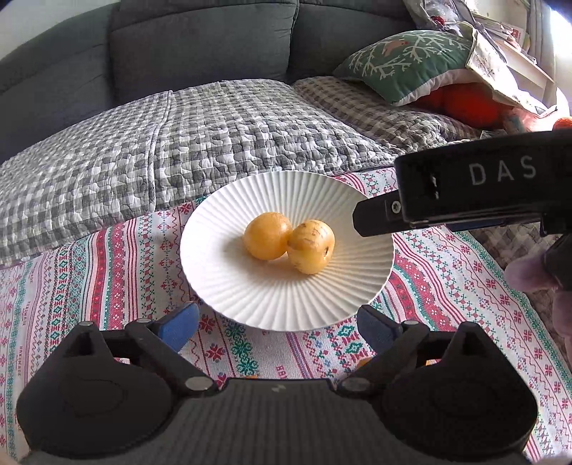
The z-distance from the camera to the rounder fruit at x=266, y=235 is 26 cm.
The photo places the white ribbed plate at x=222, y=228 at a depth of 29 cm.
The z-distance from the camera to the green cushion at x=404, y=60 is 41 cm.
Taking depth into account, the rounder fruit at x=266, y=235 and the grey checked quilt at x=214, y=136 are 22 cm apart.
